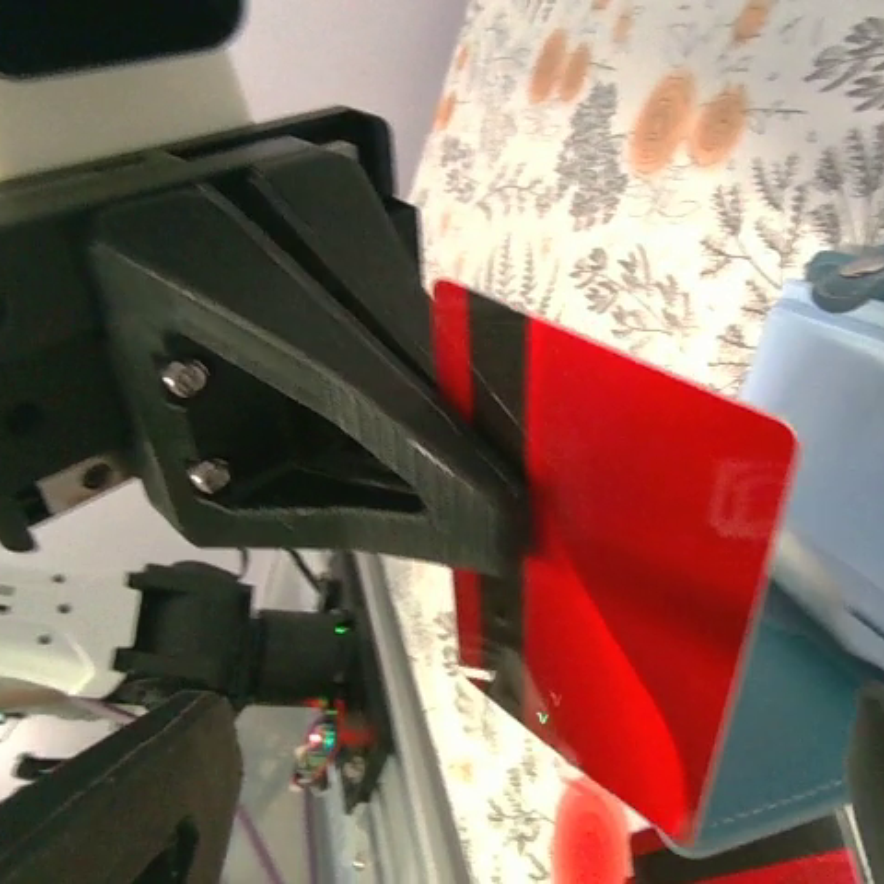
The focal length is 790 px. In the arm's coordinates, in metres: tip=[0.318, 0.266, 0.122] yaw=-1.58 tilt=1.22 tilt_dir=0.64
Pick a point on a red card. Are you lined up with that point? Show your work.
Red card: pixel (617, 553)
Where the gripper would land if it went straight down: (701, 736)
Gap right in the image ≈ 0.005 m (measured parallel to the ground, though from here the point appears left of the landing spot)
Gap up in the image ≈ 0.021 m
Image right, in the arm's axes = (cos(yaw), sin(yaw)) = (cos(-1.58), sin(-1.58)) = (-0.009, -1.000)
Image up, in the arm's axes = (-sin(yaw), cos(yaw)) = (1.000, -0.009)
Move = gap right * image right + gap up * image up = 0.005 * (-0.009, -1.000) + 0.021 * (1.000, -0.009) = (0.021, -0.005) m
New position = tip + move = (0.318, 0.266) + (0.021, -0.005) = (0.339, 0.261) m
Distance to move = sqrt(0.021^2 + (-0.005)^2) = 0.022 m
Lined up (within 0.02 m)? 0.022 >= 0.02, so no
